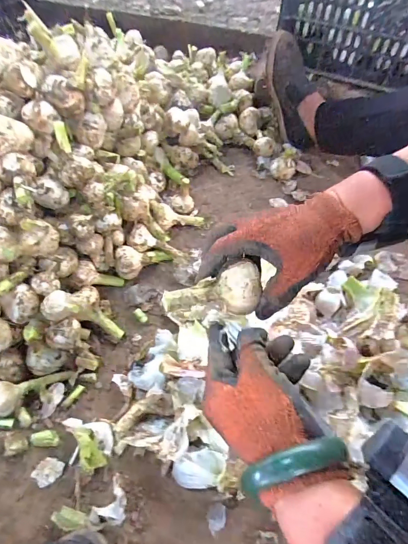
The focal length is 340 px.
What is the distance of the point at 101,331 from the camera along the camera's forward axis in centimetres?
57.5

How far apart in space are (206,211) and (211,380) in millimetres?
479

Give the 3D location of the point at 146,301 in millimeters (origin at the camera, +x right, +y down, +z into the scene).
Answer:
(-102, 53, 608)

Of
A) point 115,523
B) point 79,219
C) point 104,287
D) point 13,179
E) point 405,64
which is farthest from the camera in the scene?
point 405,64

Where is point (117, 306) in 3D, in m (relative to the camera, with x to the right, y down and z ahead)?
(-0.155, 0.061, 0.607)

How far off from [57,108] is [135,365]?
0.419 metres

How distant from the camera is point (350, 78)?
740 millimetres

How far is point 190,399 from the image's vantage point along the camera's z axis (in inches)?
19.23

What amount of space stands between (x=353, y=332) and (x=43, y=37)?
66.4 cm

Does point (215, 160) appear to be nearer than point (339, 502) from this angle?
No

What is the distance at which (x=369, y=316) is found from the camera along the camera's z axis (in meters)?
0.561

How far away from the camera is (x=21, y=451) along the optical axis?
1.561ft

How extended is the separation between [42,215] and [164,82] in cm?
39.4

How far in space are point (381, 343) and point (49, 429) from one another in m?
0.510

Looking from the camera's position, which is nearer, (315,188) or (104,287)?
(104,287)

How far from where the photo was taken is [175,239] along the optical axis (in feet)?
2.180

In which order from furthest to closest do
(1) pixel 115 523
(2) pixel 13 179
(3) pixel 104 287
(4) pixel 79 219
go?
(3) pixel 104 287, (4) pixel 79 219, (2) pixel 13 179, (1) pixel 115 523

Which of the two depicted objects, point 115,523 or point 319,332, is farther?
point 319,332

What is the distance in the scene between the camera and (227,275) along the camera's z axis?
319mm

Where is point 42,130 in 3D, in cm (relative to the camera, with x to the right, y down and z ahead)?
(-24.9, -21.7, 51.9)

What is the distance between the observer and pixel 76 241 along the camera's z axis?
55.0 centimetres

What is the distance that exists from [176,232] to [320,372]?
1.167 feet

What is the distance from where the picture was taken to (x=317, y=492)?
0.201 m
